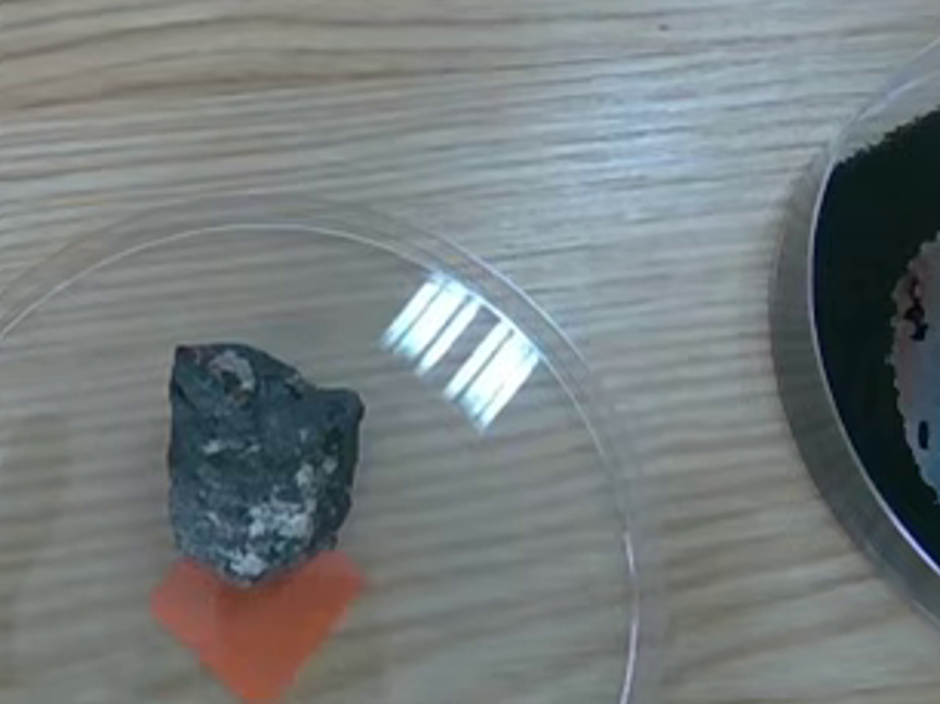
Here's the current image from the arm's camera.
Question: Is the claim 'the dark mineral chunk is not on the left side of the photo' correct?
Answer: No.

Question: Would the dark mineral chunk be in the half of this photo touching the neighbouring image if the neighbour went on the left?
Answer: Yes.

